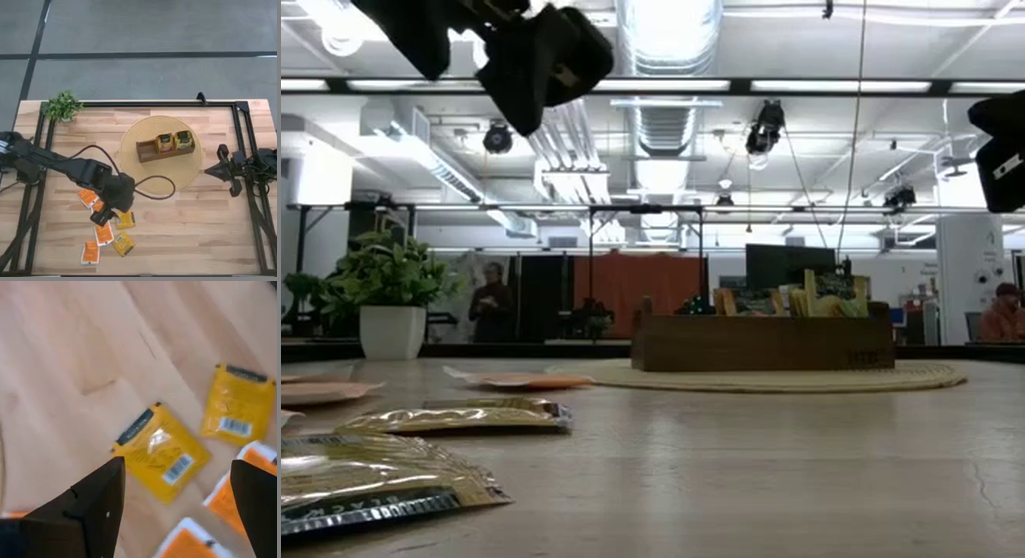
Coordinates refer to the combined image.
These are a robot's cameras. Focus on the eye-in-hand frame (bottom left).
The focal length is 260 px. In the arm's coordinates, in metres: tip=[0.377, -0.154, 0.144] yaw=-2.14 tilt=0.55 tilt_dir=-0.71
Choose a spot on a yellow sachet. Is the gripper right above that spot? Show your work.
Yellow sachet: at (160, 454)
Spot straight below the gripper: (159, 472)
Offset right in the image ≈ 0.001 m
Offset up in the image ≈ 0.016 m
Image right, in the arm's axes = (cos(yaw), sin(yaw)) = (cos(-2.14), sin(-2.14)) = (-0.539, -0.842)
Image up, in the arm's axes = (-sin(yaw), cos(yaw)) = (0.842, -0.539)
Move = offset right × image right + offset up × image up = 0.001 × (-0.539, -0.842) + 0.016 × (0.842, -0.539) = (0.013, -0.009) m
New position = tip + move = (0.377, -0.154) + (0.013, -0.009) = (0.390, -0.163) m
Length of the move = √(0.013² + (-0.009)²) = 0.016 m
Lined up (within 0.02 m)? 0.016 < 0.02, so yes
